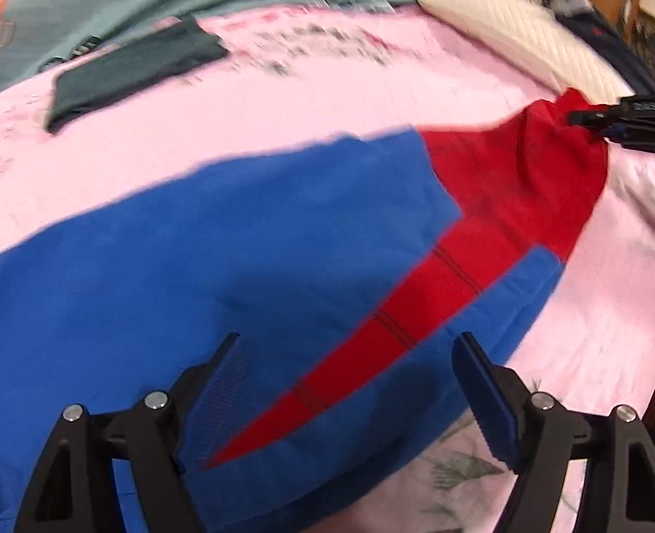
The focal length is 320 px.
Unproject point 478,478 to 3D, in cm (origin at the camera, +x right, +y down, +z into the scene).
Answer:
(5.8, 8.6, 9.8)

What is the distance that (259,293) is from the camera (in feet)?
0.462

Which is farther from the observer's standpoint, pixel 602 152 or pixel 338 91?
pixel 338 91

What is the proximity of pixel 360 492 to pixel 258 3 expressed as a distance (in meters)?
0.721

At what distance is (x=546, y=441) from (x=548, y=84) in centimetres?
68.1

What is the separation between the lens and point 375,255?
0.157 m

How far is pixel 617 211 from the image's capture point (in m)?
0.221

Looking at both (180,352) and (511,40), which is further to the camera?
(511,40)

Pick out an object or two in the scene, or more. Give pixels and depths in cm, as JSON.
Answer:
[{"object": "folded dark green garment", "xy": [131, 72], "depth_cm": 28.9}, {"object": "pink bed sheet", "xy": [349, 82], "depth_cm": 31.6}]

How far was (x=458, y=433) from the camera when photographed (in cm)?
11.1

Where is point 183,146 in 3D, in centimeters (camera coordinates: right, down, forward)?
(-11.9, -9.6, 23.0)

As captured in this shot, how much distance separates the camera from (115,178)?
206 mm

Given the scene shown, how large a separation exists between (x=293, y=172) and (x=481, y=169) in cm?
13.0

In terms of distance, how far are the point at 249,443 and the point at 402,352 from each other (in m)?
0.071

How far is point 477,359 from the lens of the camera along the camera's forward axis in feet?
0.300

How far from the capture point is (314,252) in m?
0.156

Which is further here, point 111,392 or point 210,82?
point 210,82

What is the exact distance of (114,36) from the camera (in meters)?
0.362
